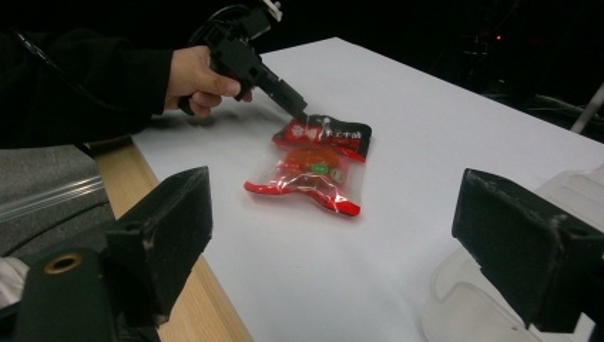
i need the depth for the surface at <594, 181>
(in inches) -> around 10.0 in
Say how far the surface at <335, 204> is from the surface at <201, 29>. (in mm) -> around 233 mm
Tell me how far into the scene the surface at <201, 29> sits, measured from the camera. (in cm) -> around 32.9 cm
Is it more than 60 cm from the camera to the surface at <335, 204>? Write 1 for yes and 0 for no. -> 0
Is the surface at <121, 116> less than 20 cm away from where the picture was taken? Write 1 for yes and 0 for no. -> 0
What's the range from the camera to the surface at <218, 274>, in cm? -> around 25.2 cm
